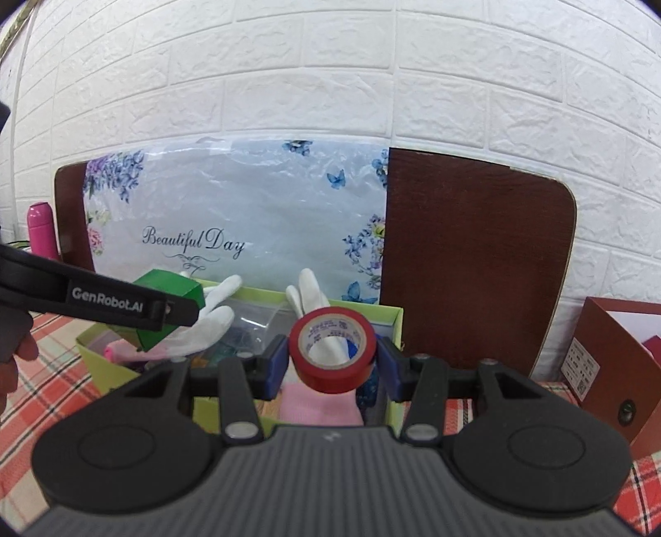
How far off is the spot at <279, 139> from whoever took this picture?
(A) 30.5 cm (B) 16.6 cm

(A) 30.5 cm

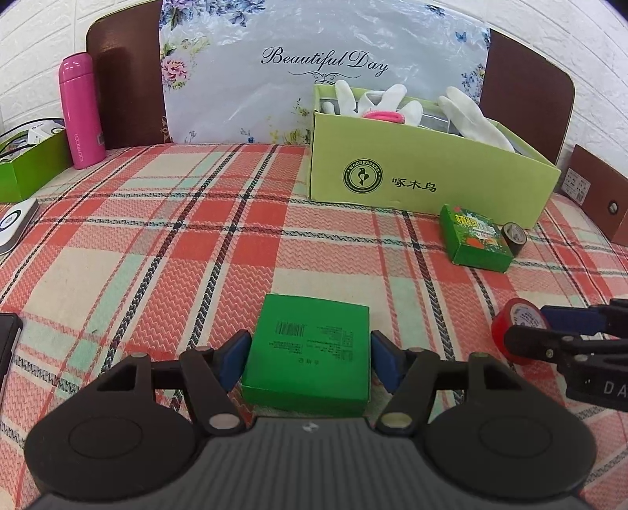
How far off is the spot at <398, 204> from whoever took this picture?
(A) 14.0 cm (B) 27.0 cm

(B) 27.0 cm

